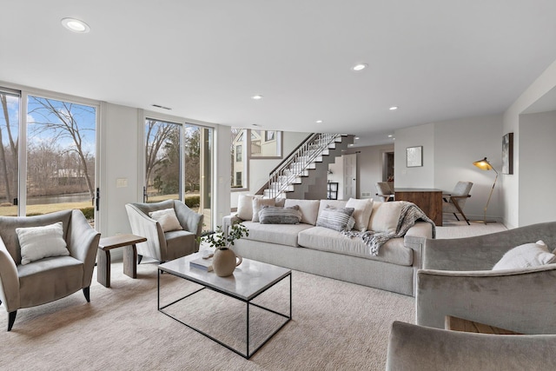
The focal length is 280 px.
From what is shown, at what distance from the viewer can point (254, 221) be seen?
13.8 ft

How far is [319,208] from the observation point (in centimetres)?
405

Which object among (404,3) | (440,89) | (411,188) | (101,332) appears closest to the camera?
(404,3)

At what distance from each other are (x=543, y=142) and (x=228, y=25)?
17.8 feet

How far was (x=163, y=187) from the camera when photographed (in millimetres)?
4988

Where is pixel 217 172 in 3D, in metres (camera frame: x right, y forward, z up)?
(-1.30, 5.95, 0.28)

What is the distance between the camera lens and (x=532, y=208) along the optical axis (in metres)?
4.68

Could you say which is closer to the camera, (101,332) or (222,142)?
(101,332)

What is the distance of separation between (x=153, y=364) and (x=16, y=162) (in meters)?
3.24

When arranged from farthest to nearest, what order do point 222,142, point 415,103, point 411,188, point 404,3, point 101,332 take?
point 411,188 > point 222,142 > point 415,103 > point 101,332 > point 404,3

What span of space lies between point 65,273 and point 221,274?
1.45 metres

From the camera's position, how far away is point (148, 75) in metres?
3.05

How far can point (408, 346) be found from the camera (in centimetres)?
88

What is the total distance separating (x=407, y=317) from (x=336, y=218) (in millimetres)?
1389

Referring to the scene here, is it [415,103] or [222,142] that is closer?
[415,103]

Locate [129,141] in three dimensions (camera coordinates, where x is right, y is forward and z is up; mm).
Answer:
(-2365, 4410, 708)

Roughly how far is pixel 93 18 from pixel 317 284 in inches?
122

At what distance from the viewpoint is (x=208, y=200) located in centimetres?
589

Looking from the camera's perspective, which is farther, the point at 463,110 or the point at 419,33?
the point at 463,110

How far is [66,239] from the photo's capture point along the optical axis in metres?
2.96

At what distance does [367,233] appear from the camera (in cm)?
318

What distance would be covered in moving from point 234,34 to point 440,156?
21.2ft

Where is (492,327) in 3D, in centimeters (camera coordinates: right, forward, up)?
(99, 128, -66)
